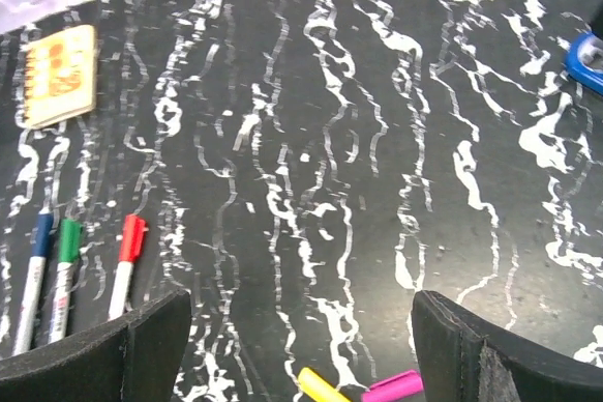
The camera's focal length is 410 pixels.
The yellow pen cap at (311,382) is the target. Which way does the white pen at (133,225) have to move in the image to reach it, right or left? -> Right
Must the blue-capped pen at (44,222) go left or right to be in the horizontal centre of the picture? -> Right
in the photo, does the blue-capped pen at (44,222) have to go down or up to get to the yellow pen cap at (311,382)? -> Down
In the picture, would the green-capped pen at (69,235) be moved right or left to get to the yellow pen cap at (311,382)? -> Right
